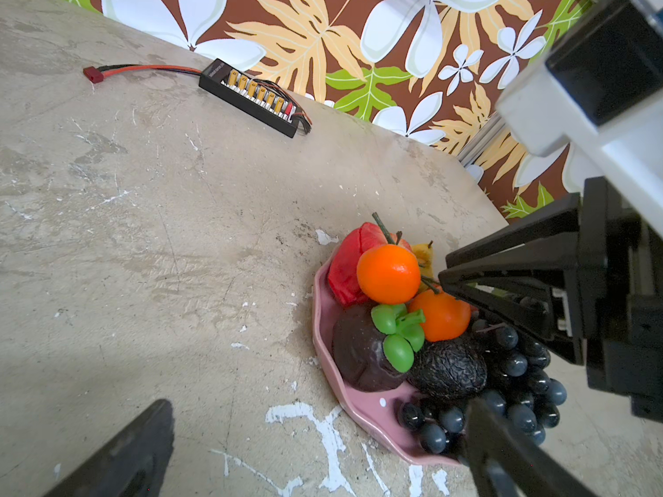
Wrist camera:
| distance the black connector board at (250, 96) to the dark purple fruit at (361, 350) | 36 centimetres. |
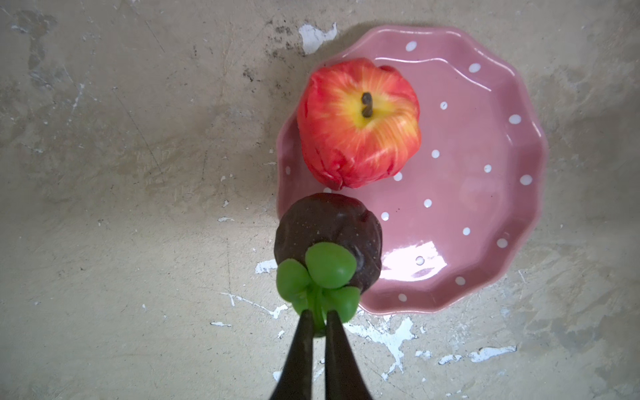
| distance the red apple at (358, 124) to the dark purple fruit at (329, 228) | 5 centimetres. |
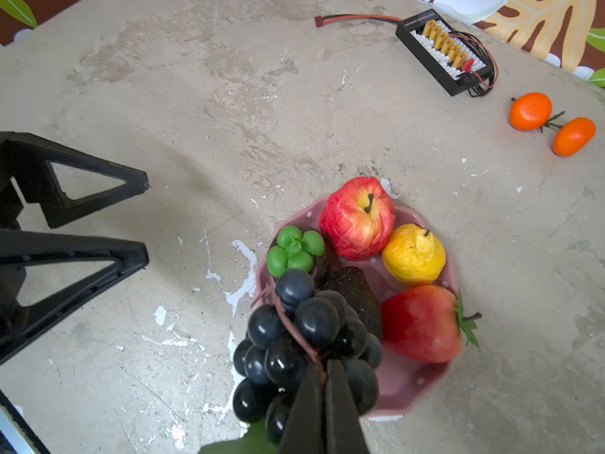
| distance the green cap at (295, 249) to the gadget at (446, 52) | 36 centimetres. |
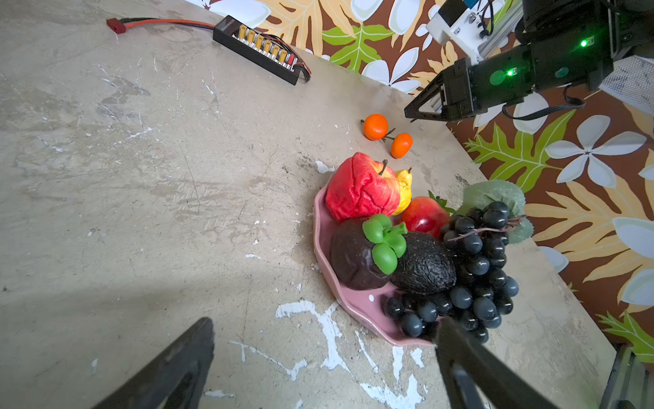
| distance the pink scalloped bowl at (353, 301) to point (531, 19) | 34 centimetres. |
